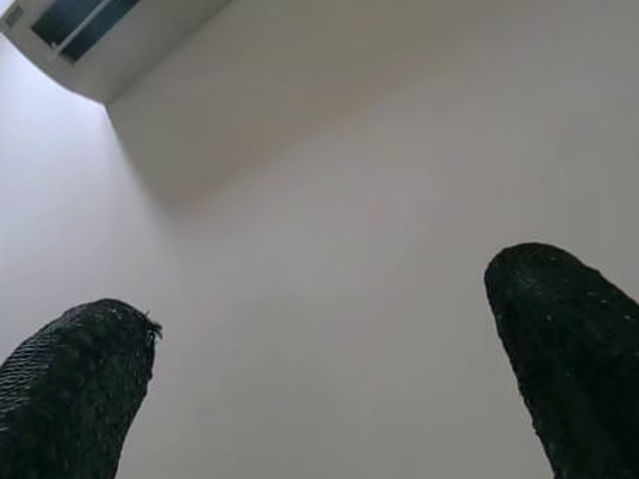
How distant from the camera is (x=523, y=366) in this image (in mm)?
89

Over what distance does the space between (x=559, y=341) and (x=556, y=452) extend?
16mm

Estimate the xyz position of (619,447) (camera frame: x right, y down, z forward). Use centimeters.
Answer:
(3.4, 2.4, 6.7)

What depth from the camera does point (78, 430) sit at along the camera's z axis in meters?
0.068

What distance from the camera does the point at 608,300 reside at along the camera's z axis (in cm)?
7.8

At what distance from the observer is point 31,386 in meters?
0.067

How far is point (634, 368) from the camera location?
67 mm

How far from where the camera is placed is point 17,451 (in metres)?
0.058

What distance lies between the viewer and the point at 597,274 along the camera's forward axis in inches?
3.34

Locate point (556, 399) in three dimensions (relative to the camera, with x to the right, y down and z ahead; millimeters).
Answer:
(32, 22, 79)

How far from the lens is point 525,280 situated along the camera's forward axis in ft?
0.294

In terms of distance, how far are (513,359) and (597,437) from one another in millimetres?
24

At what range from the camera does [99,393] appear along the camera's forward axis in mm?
74

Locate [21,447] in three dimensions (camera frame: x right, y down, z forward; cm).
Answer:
(-3.2, 2.3, 5.9)
